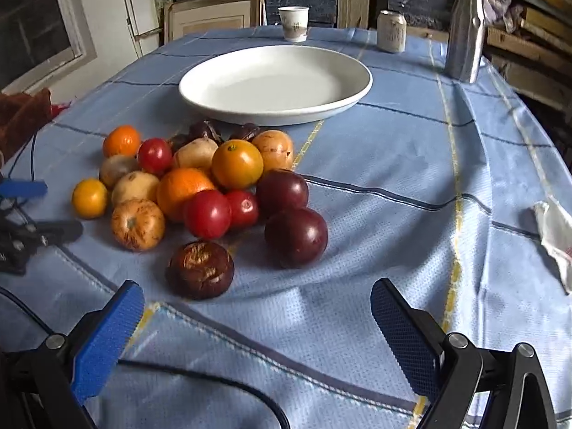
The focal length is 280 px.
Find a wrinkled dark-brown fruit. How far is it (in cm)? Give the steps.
Pixel: (201, 270)
Edge pixels: (168, 267), (234, 273)
Size in the image = √((234 - 168)² + (273 - 267)²) = 66 px
Real size ≈ 4.0 cm
Distance = focal length × real size / size in the image = 280 × 4.0 / 66 = 17.0 cm
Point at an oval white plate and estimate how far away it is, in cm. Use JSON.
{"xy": [275, 83], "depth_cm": 38.3}
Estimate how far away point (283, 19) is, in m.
0.553
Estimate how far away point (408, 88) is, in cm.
36.5
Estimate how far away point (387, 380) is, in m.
0.114
